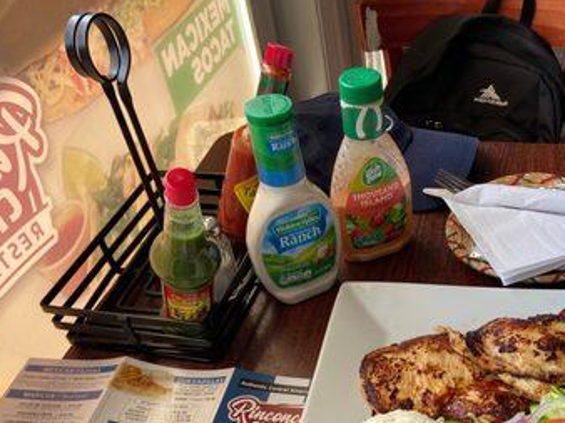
> What distance separates the grilled chicken breast @ 503,368 from the ranch dressing bottle @ 286,209?
18.9 cm
> Guess how far the red cap hot sauce bottle @ 243,149 is from the lens.
75.5 cm
> How far away does the ranch dressing bottle @ 286,209 sit from the point where this was shot?
69.9 cm
> Say whether the surface at 54,173 is located less than 50 cm from the camera that shot this.
no
